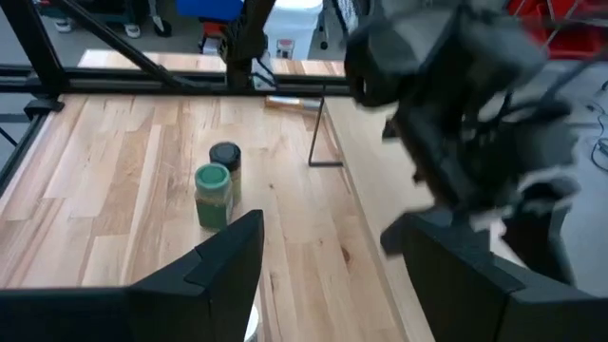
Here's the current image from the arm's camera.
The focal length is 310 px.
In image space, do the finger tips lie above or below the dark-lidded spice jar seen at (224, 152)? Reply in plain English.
The finger tips appear below the dark-lidded spice jar seen at (224, 152) in the image.
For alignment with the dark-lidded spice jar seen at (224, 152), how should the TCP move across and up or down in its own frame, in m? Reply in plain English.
The in-plane displacement from the gripper axis to the dark-lidded spice jar seen at (224, 152) amounts to 0.125 metres left and 0.070 metres down.
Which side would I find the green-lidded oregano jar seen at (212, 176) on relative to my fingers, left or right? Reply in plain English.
Relative to the gripper, the green-lidded oregano jar seen at (212, 176) is on the left.
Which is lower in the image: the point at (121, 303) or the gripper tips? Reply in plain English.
The point at (121, 303) is lower in the image.
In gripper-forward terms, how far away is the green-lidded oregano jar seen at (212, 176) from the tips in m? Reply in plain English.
For the fingertips to be even with the green-lidded oregano jar seen at (212, 176), the arm must advance 0.281 metres.
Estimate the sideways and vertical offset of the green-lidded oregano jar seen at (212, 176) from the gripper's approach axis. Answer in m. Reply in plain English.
The sideways and vertical offset from the gripper's axis to the green-lidded oregano jar seen at (212, 176) is 0.133 metres left and 0.089 metres down.
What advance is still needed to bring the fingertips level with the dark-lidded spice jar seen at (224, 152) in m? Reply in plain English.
The gripper's remaining advance to be level with the dark-lidded spice jar seen at (224, 152) is 0.324 metres.
